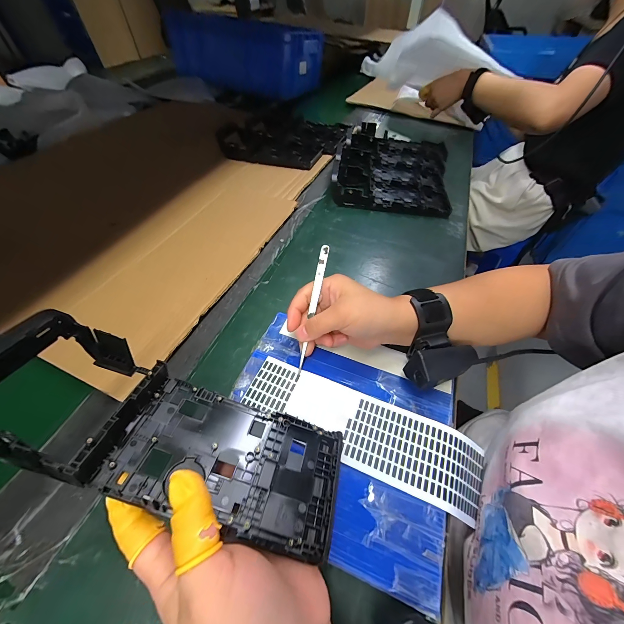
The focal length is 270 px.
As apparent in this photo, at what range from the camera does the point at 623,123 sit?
2.079 ft

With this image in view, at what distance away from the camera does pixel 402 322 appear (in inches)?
10.01

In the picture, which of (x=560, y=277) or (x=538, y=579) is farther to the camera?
(x=560, y=277)

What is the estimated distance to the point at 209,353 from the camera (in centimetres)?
29.9

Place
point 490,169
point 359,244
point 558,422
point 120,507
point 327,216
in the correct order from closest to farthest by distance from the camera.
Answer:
point 120,507 < point 558,422 < point 359,244 < point 327,216 < point 490,169

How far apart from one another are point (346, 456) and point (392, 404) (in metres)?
0.066

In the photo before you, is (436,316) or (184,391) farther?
(436,316)

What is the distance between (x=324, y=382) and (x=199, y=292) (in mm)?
194

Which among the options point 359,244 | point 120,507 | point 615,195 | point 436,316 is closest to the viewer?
point 120,507

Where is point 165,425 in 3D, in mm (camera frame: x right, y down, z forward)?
(-98, 76, 180)

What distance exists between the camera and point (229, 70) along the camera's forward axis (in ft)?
2.633

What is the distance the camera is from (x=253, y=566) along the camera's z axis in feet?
0.419

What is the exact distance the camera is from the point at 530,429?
207 millimetres

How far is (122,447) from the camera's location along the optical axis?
165 mm

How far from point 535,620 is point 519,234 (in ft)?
3.281

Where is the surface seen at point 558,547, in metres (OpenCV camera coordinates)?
(0.142, 0.136, 0.154)

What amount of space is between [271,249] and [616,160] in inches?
37.17

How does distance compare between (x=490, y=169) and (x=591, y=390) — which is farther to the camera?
(x=490, y=169)

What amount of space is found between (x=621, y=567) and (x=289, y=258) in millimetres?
385

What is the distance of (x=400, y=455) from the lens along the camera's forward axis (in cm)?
23.2

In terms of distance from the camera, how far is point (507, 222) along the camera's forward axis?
84.4cm

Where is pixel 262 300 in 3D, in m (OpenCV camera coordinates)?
(-0.064, -0.015, 0.347)

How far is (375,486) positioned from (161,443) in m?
0.167
